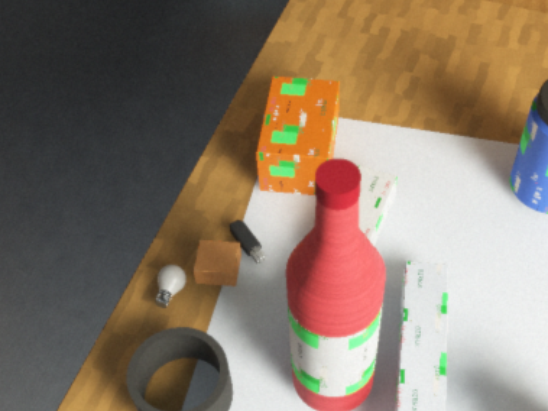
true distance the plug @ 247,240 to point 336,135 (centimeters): 17.9
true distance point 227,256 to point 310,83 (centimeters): 22.3
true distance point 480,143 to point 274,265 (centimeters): 28.3
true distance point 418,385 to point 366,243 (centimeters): 19.2
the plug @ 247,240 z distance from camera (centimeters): 85.4
